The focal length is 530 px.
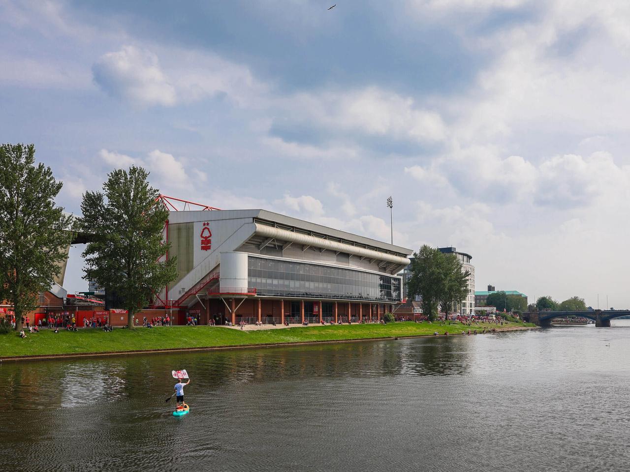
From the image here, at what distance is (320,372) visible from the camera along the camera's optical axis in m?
47.4

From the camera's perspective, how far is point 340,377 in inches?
1746

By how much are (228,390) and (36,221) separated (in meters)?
40.2

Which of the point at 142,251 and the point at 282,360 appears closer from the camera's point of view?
the point at 282,360

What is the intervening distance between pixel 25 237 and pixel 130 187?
1862cm

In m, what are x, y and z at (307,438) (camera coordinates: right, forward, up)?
(-0.34, 23.67, -9.00)

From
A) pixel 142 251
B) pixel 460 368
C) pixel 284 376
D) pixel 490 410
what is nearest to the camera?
pixel 490 410

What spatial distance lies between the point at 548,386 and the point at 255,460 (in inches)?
1135

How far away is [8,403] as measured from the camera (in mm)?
31062

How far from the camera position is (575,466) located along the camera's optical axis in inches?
788

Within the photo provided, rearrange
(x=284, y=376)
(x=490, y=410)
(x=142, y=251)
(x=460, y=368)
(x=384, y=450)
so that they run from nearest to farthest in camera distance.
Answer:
(x=384, y=450) < (x=490, y=410) < (x=284, y=376) < (x=460, y=368) < (x=142, y=251)

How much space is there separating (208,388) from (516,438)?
2136 cm

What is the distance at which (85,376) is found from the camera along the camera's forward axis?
43.2m

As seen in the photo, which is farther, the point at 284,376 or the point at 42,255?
the point at 42,255

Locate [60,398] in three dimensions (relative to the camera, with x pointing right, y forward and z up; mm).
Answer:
(-15815, 33155, -10094)

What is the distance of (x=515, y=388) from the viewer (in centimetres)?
3975

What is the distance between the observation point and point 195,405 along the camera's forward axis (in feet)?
102

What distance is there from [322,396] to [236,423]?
9.03 meters

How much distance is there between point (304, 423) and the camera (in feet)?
87.3

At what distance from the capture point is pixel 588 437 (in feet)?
80.4

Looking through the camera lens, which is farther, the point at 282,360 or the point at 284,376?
the point at 282,360

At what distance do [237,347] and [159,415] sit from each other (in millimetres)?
49112

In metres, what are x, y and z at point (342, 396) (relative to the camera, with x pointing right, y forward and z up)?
(1.79, 34.90, -10.50)
